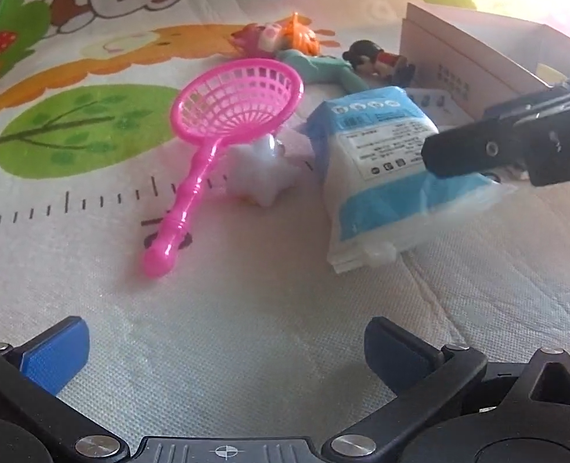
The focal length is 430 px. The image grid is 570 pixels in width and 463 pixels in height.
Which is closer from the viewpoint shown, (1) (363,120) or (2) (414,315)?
(2) (414,315)

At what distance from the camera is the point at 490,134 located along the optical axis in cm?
13.7

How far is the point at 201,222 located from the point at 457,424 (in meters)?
0.166

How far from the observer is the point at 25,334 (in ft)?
0.485

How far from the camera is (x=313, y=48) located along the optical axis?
1.176 feet

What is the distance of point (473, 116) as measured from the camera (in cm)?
29.7

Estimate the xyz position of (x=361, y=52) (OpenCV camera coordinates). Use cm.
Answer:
(7.2, -15.8, 36.2)

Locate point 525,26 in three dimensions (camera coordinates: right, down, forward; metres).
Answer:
(0.276, -0.220, 0.390)

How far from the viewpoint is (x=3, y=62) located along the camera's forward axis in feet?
1.796

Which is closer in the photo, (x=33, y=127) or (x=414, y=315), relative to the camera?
(x=414, y=315)

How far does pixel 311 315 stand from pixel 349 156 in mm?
71

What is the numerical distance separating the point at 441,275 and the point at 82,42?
516 millimetres

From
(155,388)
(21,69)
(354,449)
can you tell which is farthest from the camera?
(21,69)

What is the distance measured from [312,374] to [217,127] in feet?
0.473

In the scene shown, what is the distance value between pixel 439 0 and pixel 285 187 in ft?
1.496

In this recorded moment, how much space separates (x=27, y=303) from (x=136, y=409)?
7.2 centimetres

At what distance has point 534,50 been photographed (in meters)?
0.409

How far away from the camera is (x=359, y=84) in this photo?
1.068 ft

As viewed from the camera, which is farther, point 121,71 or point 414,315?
point 121,71

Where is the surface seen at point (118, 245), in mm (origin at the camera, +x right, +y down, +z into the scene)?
(-78, 7, 194)

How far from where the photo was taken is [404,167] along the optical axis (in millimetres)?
182

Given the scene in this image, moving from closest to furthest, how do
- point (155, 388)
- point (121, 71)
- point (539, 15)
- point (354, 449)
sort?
point (354, 449), point (155, 388), point (121, 71), point (539, 15)

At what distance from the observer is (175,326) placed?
0.162 m
